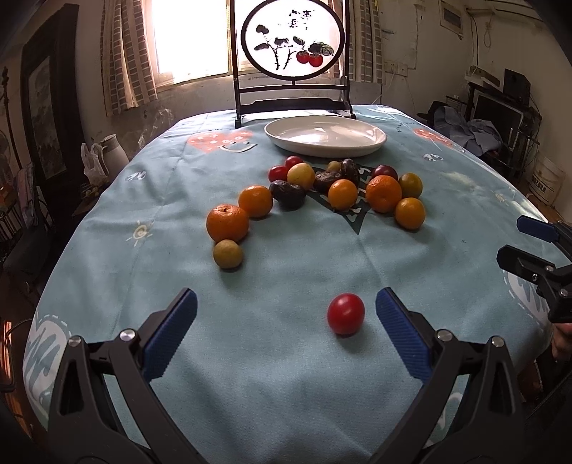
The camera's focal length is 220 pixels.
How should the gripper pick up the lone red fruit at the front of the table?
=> Close the jaws gently around its sides so it isn't squashed and doesn't roll away.
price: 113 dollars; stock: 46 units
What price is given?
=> The price given is 113 dollars.
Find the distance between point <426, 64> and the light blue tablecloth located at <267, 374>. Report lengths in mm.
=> 1800 millimeters
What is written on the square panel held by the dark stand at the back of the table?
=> The panel is round, with dark characters above a painted fruit branch.
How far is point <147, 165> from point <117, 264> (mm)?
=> 249 millimeters
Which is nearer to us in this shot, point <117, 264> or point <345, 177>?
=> point <117, 264>
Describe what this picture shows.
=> A robot's or hand-held gripper's black jaws reach over a table with a light blue cloth, where assorted round fruits lie in front of an empty white plate and a dark stand holding a round panel.
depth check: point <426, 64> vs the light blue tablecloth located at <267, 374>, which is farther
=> point <426, 64>
